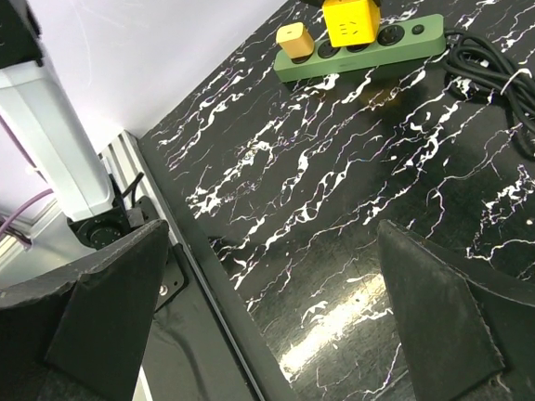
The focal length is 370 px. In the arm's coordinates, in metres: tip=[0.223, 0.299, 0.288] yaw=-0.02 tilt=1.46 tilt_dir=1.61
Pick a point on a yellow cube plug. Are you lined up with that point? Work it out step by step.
Yellow cube plug: pixel (351, 15)
Where the gripper would land if it went straight down: (402, 336)
Gap right in the picture ~ 0.027 m, after correcting for the viewing angle (in raw pixels, the point is left of the landing spot)
Gap up in the picture ~ 0.358 m
Picture right, in the arm's axes = (cos(yaw), sin(yaw)) = (cos(-0.02), sin(-0.02)) = (1.000, -0.020)
Picture up, in the arm's axes = (-sin(yaw), cos(yaw)) = (0.020, 1.000)
Move = gap right * picture right + gap up * picture up = 0.027 * (1.000, -0.020) + 0.358 * (0.020, 1.000) = (0.034, 0.357) m
Goal = tip + move = (0.223, 0.299) + (0.034, 0.357) = (0.257, 0.656) m
Distance to move = sqrt(0.034**2 + 0.357**2) = 0.359 m
Lined up (within 0.02 m)? 0.359 >= 0.02, so no
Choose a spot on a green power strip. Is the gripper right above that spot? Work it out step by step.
Green power strip: pixel (411, 39)
Where the gripper would land if it went straight down: (402, 336)
Gap right in the picture ~ 0.088 m
Gap up in the picture ~ 0.348 m
Picture right, in the arm's axes = (cos(yaw), sin(yaw)) = (cos(-0.02), sin(-0.02)) = (1.000, -0.020)
Picture up, in the arm's axes = (-sin(yaw), cos(yaw)) = (0.020, 1.000)
Move = gap right * picture right + gap up * picture up = 0.088 * (1.000, -0.020) + 0.348 * (0.020, 1.000) = (0.095, 0.346) m
Goal = tip + move = (0.223, 0.299) + (0.095, 0.346) = (0.318, 0.645) m
Distance to move = sqrt(0.095**2 + 0.346**2) = 0.359 m
Lined up (within 0.02 m)? 0.359 >= 0.02, so no
